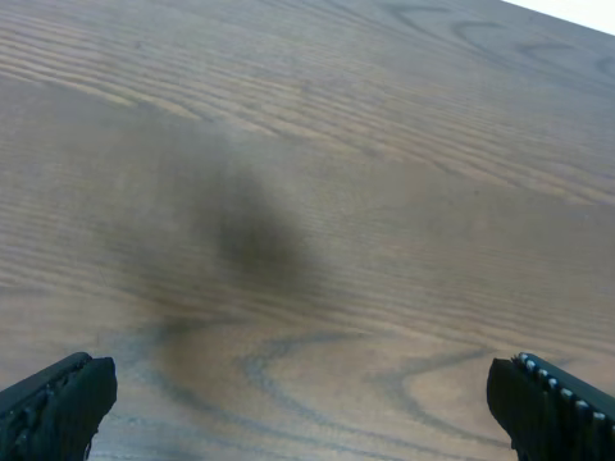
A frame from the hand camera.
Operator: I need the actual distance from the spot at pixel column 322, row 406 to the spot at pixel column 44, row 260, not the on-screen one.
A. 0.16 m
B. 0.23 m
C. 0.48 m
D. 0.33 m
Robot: B
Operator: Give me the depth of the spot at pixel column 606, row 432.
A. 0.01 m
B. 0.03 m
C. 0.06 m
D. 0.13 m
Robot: C
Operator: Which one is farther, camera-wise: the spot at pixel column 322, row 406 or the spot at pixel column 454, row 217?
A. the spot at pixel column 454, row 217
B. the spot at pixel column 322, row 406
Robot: A
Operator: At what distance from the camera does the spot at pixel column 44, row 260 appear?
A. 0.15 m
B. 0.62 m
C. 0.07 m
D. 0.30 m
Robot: D
